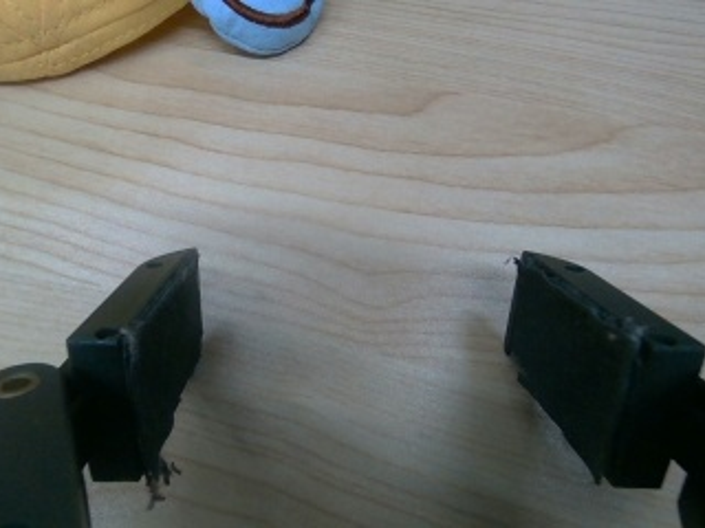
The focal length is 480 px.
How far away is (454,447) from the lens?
0.329ft

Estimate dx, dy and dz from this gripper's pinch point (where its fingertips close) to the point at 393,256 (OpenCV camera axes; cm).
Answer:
(1.2, -0.8, 0.8)

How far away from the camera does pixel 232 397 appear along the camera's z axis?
0.101 m

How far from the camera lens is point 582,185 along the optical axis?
13.7cm

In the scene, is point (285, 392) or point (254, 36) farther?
point (254, 36)

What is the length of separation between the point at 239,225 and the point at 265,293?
0.069 feet

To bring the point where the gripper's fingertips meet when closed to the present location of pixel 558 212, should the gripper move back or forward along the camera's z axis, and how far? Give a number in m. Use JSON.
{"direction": "forward", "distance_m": 0.019}

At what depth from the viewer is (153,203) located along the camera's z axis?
0.403 feet

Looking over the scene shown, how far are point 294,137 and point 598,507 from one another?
113 mm

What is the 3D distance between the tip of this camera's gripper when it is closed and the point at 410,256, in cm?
2.0

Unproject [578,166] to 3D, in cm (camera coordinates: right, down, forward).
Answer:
(6.3, -2.8, 14.0)

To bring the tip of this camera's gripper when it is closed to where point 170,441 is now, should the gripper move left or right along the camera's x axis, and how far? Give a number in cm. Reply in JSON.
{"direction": "left", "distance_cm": 3.6}

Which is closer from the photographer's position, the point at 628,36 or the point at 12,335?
the point at 12,335

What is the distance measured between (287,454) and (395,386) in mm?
27

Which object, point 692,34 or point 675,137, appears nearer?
point 675,137

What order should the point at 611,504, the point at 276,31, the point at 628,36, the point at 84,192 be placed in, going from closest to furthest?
the point at 611,504
the point at 84,192
the point at 276,31
the point at 628,36

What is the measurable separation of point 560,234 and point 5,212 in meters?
0.145

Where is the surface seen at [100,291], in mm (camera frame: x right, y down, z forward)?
(-61, 7, 110)

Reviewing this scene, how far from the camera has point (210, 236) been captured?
0.120 meters

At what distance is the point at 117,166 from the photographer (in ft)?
0.419

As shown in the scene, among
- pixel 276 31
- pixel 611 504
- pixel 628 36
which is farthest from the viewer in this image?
pixel 628 36

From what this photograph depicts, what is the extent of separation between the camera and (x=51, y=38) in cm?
12.9

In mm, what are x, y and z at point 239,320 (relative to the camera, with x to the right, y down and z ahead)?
(-27, 13, 109)

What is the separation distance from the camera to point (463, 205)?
13.1 cm

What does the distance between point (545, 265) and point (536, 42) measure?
0.369 ft

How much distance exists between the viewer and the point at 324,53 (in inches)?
6.16

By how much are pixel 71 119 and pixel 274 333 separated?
0.092m
